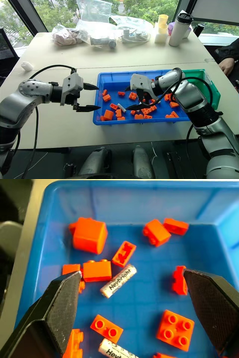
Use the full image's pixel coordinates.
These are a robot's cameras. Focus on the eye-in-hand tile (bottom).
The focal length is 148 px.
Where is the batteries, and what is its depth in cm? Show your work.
Position in the image: (118, 280)
Opposite edges: (103, 295), (133, 266)
Size in pixels = √((133 − 103)² + (295 − 266)²) = 42 px
Physical size ≈ 4.8 cm
Distance = focal length × physical size / size in pixels = 148 × 4.8 / 42 = 16.9 cm
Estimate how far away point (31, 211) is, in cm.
21.9
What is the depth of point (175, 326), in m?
0.15
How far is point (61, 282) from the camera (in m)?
0.07
